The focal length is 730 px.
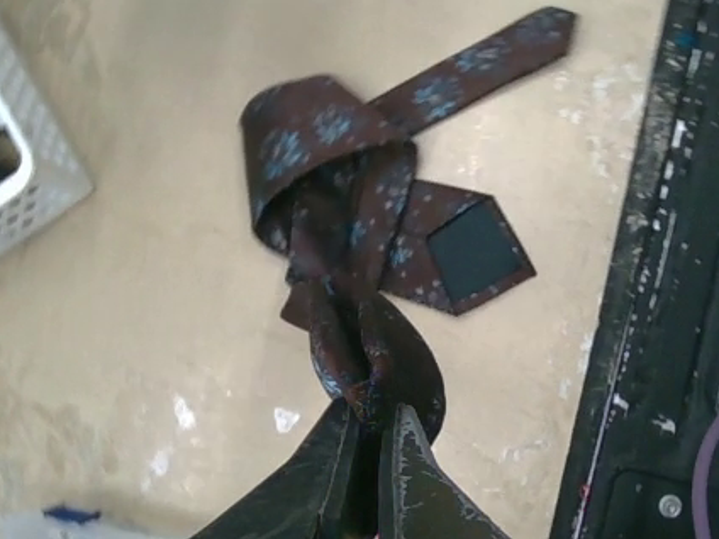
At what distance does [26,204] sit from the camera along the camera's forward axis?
474mm

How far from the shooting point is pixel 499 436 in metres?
0.450

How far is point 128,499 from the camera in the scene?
1.621ft

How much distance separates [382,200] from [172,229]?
0.479 feet

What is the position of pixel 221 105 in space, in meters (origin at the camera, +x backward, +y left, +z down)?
(-0.505, 0.092, -0.110)

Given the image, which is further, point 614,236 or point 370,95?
point 370,95

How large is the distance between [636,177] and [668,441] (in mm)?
163

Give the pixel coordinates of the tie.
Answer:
(356, 229)

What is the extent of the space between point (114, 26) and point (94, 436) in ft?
0.926

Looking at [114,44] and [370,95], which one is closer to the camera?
[370,95]

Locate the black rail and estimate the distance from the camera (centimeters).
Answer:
(684,229), 43.5 centimeters

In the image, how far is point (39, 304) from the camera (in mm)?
519

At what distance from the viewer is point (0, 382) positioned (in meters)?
0.519

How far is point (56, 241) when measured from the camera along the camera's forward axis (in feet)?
1.706

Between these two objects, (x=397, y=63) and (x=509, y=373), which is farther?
(x=397, y=63)

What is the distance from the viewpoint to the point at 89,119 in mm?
523

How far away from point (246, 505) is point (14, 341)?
19.02 inches

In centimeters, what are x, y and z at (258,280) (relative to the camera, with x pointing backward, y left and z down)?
(-48.9, 6.5, 0.8)

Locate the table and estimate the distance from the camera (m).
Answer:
(107, 380), 0.504 m

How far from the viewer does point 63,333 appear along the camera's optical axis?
51.3 centimetres
